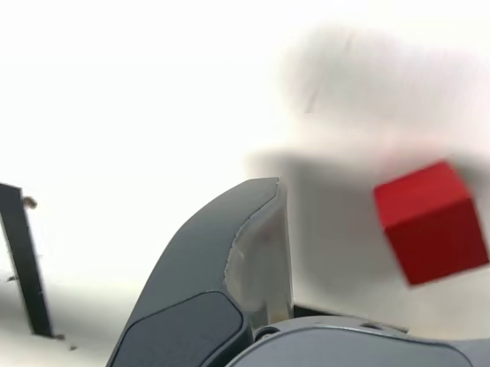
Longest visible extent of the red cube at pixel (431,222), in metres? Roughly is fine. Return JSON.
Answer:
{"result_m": 0.05}
